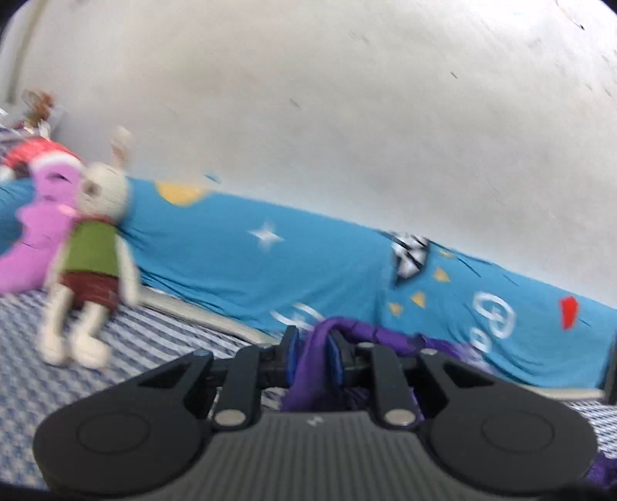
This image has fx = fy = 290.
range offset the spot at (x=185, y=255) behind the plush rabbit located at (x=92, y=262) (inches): 4
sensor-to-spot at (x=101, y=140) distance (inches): 21
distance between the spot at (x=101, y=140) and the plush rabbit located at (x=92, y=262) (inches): 17
